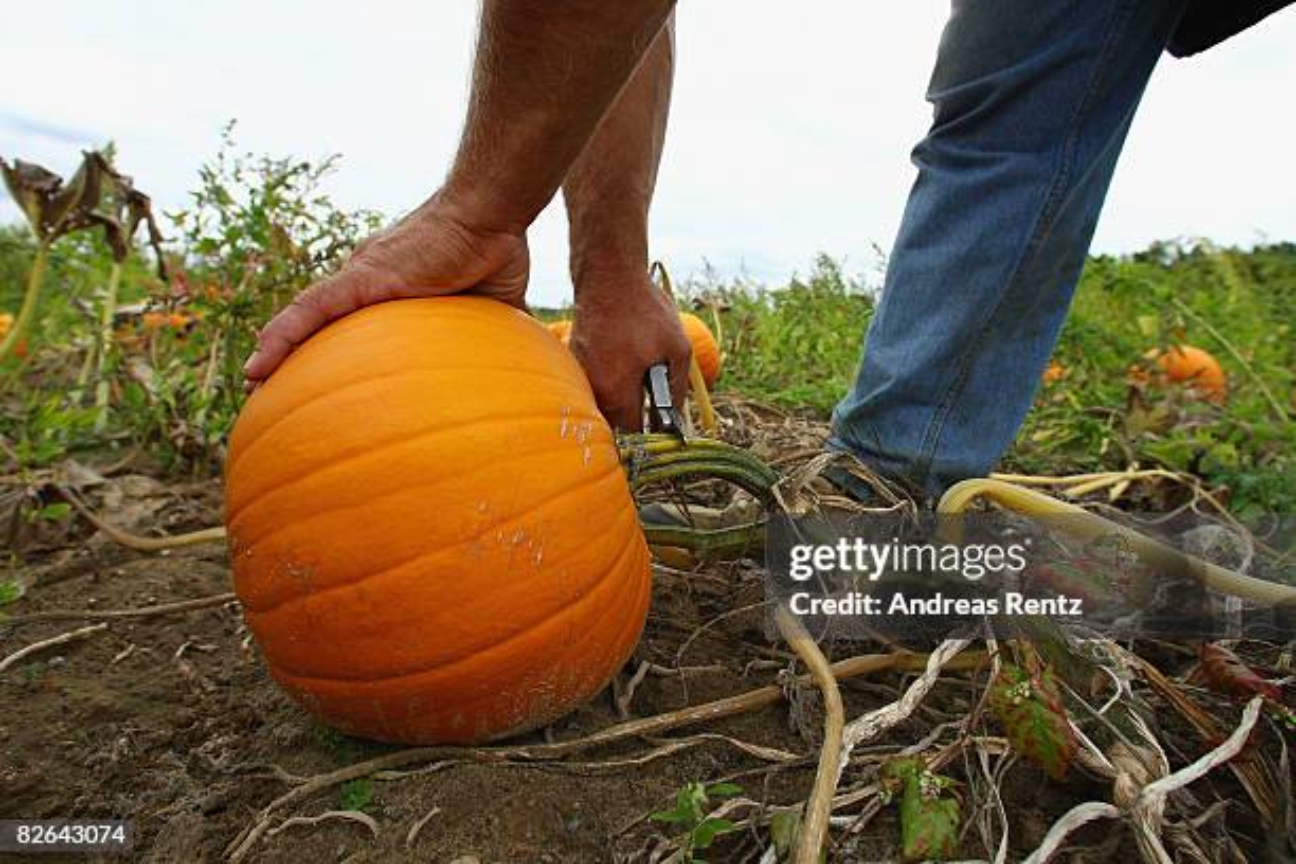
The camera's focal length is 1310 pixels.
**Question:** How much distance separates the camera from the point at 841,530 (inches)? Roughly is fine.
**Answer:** 38

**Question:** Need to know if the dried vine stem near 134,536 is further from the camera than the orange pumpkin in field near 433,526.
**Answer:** Yes

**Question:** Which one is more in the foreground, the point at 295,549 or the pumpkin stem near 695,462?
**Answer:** point at 295,549

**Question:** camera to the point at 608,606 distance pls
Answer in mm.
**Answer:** 820

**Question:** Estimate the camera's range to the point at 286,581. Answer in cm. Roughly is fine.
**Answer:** 78

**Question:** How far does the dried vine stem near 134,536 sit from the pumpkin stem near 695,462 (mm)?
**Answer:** 556

